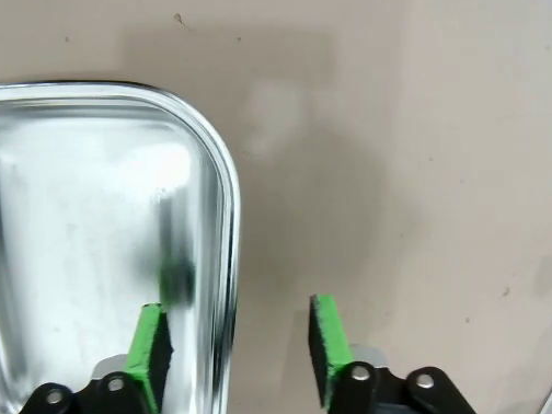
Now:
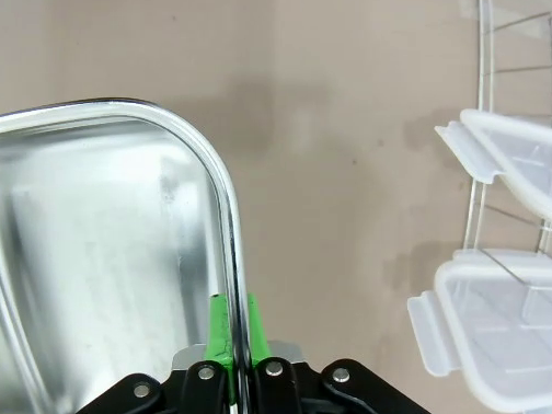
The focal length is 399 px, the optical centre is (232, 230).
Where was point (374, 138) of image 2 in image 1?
[501, 285]
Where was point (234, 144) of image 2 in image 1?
[286, 295]
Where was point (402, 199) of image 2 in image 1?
[507, 362]
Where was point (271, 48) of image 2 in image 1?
[382, 116]
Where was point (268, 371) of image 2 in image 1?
on the gripper
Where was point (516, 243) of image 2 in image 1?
out of view
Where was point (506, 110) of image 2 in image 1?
out of view
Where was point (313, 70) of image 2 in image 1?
[447, 169]
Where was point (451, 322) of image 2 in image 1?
out of view
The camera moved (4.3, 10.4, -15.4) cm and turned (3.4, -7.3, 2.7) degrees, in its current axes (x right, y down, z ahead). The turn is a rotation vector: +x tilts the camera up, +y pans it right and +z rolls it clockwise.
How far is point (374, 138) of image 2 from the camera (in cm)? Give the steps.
Match in image 1: (501, 285)
Lens distortion: too large to triangulate
Estimated depth ≈ 30.0 cm
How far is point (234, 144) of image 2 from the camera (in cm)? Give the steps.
Match in image 1: (286, 295)
Lens distortion: small
Corrected for the turn = (286, 295) rotated by (-3.4, 7.3, -2.7) degrees = (344, 318)
Parallax in y = 318 - 144 = 174 px
Pixels from centre = 318 - 230 = 88 px
Depth = (focal length · move down - pixels from centre · move ahead) / parallax = (399 · 10.4 - 88 · (-15.4)) / 174 = (4149.6 - (-1355.2)) / 174 = 5504.8 / 174 = 31.6 cm
